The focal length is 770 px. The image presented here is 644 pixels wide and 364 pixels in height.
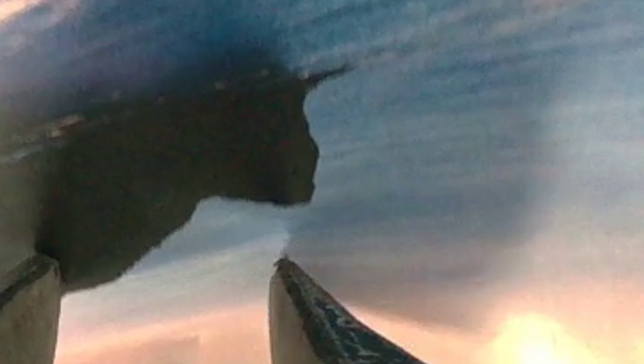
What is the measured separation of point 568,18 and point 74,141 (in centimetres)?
7.9

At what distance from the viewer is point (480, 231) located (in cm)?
14.8

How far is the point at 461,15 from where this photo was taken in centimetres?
11.8

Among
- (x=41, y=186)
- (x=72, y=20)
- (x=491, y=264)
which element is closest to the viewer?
(x=72, y=20)

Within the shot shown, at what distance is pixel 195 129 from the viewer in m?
0.125

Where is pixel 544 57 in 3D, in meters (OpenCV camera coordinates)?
(0.033, -0.019, 0.125)

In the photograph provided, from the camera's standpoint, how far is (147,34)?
0.367ft

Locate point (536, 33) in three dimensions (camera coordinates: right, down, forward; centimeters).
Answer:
(3.1, -2.2, 12.2)

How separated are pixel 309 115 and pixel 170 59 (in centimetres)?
2.5

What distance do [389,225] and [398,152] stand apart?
17 millimetres

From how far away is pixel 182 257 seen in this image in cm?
14.4

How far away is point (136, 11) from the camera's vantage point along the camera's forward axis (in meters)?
0.109

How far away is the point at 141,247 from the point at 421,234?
0.171 ft

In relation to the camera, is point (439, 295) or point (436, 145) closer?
point (436, 145)

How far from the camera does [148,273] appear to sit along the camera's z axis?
0.146 m

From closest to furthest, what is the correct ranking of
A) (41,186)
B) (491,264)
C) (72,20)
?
(72,20) → (41,186) → (491,264)

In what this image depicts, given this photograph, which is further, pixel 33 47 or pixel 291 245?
pixel 291 245

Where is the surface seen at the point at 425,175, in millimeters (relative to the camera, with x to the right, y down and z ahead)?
(17, -1, 138)

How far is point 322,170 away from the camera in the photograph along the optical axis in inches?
5.27

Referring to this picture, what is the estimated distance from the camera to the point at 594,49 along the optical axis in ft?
0.410

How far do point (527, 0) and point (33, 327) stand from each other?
9.0cm

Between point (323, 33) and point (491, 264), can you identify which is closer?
point (323, 33)
